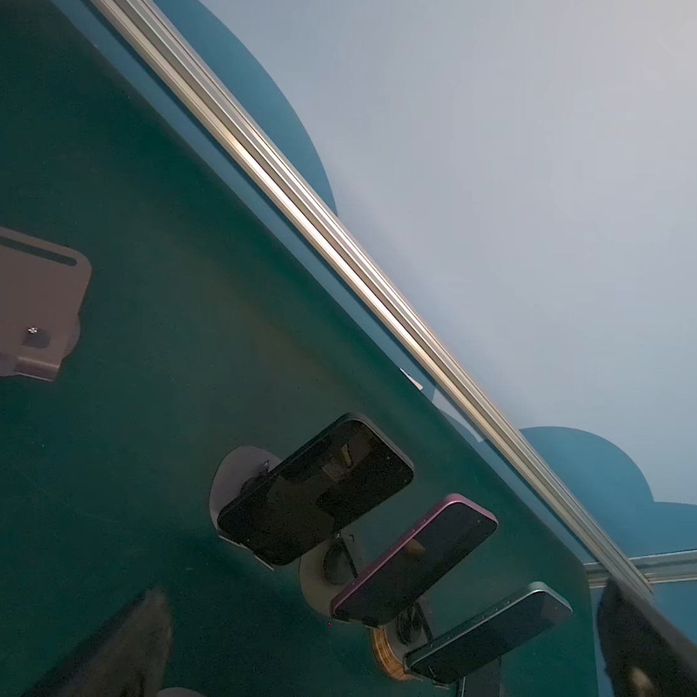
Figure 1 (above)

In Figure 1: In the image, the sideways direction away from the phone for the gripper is left.
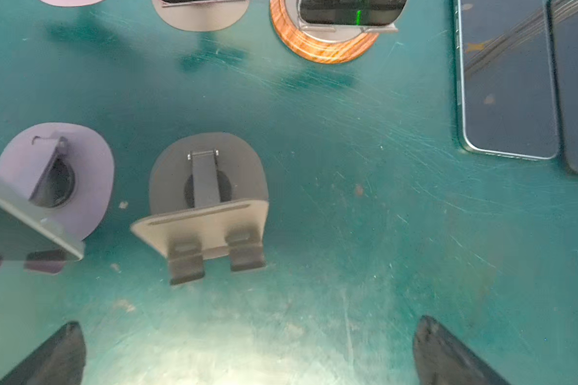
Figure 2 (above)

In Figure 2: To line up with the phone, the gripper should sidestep right.
